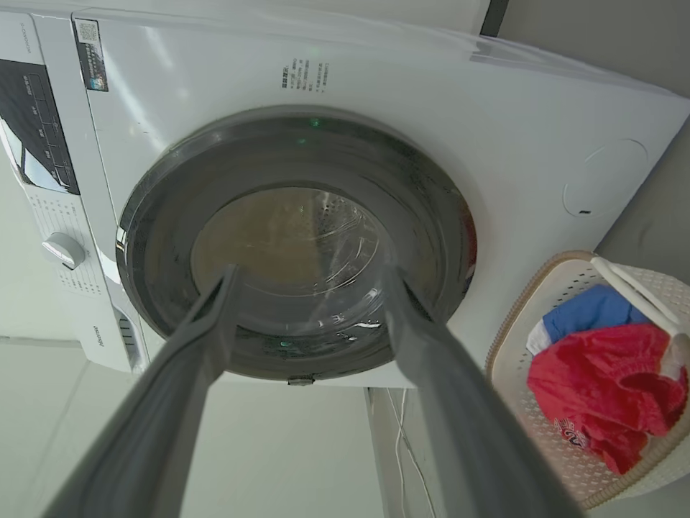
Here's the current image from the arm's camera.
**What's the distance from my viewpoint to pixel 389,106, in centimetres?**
39.3 cm from the camera.

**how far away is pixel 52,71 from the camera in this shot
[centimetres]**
It's roughly 32.9 cm from the lens.

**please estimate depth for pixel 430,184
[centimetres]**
Maybe 41.3 cm.

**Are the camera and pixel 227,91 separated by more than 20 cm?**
yes

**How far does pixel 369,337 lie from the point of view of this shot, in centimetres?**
Depth: 61.7 cm.

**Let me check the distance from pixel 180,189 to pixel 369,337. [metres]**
0.390 m

